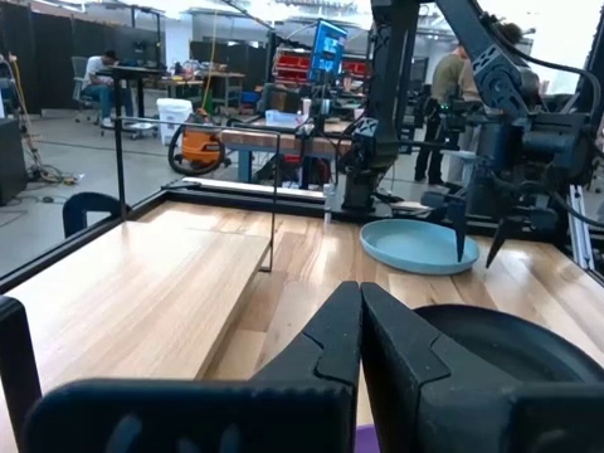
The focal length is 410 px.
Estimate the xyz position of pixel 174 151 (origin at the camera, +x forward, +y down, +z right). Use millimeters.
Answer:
(4281, -771, -1307)

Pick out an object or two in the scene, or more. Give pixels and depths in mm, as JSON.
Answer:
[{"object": "blue-green plate", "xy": [418, 244], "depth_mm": 658}, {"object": "black plate", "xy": [512, 354], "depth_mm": 393}]

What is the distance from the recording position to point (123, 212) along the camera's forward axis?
2.122 ft

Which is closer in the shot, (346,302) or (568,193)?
(346,302)

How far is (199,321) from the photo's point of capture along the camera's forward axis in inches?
13.87

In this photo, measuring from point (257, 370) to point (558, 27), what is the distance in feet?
15.533

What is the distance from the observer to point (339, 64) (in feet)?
9.817

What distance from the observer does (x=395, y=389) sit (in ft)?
0.229

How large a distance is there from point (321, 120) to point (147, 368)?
1.708 metres

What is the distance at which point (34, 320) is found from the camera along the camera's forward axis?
340 mm

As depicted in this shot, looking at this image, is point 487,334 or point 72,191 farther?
point 72,191

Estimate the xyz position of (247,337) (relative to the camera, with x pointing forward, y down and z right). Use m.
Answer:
(0.407, 0.110, -0.054)

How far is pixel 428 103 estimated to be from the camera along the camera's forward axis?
1.986 meters

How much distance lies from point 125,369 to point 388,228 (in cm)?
49.8

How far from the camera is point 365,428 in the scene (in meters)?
0.296

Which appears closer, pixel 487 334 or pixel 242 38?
pixel 487 334

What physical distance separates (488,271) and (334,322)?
58.6 cm

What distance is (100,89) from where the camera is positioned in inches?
205.91
